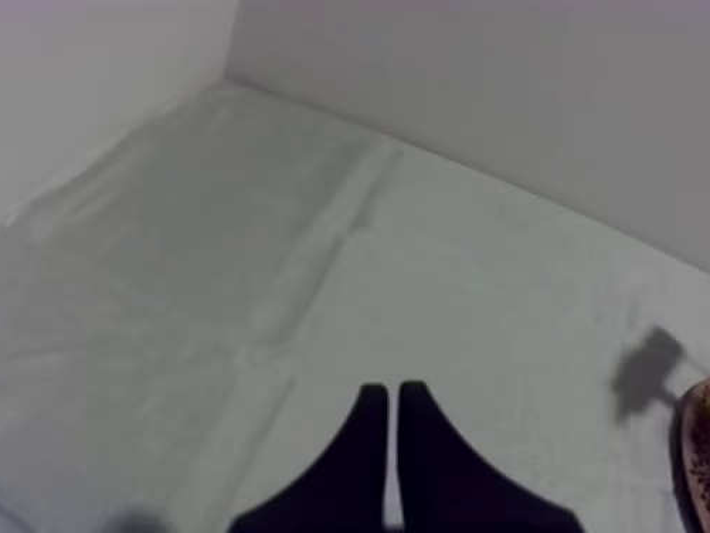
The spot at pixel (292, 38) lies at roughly 63.8 centimeters from the camera.
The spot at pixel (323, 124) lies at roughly 64.3 centimeters from the camera.
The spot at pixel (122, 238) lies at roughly 41.6 centimeters from the camera.
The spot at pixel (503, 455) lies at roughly 34.7 centimeters from the camera.
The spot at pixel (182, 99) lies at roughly 60.9 centimeters from the camera.
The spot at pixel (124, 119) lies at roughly 52.1 centimeters from the camera.
